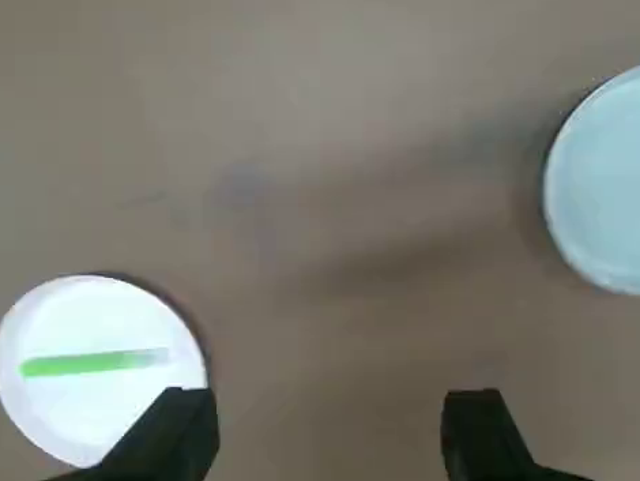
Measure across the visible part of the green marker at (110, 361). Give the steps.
Real size ≈ 13.2 cm
Endpoints: (19, 368), (166, 358)
Size in the image = √((166 − 19)² + (368 − 358)²) = 147 px
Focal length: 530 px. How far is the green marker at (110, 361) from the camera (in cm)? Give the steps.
Distance from the camera = focal length × real size ÷ size in the image = 530 × 13.2 ÷ 147 = 47.6 cm
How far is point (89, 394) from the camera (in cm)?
47.1
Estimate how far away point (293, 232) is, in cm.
44.4
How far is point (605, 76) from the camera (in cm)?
41.7
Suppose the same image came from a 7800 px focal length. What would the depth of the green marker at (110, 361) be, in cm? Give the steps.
Distance from the camera = focal length × real size ÷ size in the image = 7800 × 13.2 ÷ 147 = 700.4 cm
